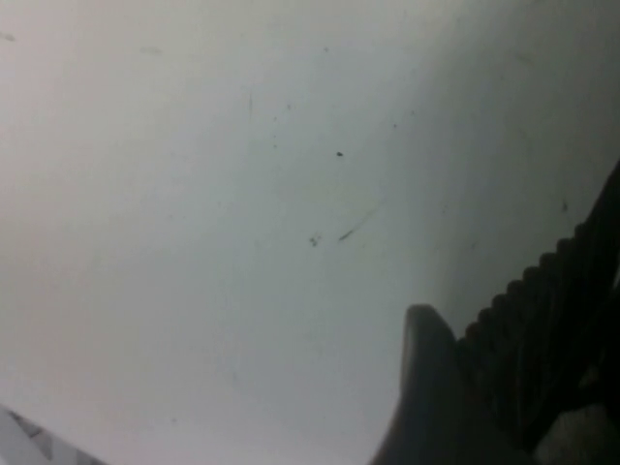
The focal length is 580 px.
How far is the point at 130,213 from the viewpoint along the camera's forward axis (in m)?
0.210

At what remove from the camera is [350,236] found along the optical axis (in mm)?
192

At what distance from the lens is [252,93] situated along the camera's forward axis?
192mm

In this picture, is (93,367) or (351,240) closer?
(351,240)

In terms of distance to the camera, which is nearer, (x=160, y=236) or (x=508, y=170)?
(x=508, y=170)

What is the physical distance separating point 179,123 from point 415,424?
149 mm

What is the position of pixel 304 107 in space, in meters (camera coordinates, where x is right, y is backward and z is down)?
(0.001, -0.188, -0.043)

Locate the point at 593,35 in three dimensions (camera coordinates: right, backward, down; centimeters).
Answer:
(8.2, -16.5, -5.7)

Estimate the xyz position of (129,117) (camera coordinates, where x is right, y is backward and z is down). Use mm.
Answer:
(-60, -204, -42)

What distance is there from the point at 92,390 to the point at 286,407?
3.10 inches

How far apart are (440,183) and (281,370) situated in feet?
0.281

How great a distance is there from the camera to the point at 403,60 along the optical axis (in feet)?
0.584

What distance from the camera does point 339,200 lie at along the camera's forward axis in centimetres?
19.1

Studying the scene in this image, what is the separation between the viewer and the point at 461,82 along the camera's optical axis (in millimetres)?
175

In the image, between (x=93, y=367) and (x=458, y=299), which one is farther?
(x=93, y=367)

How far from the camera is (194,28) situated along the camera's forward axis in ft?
0.632

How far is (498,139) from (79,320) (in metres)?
0.164

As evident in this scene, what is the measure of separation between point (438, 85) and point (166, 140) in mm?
92

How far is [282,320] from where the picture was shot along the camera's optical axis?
0.204m

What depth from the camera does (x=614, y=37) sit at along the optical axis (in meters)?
0.164

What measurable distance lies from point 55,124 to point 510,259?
16.3 centimetres
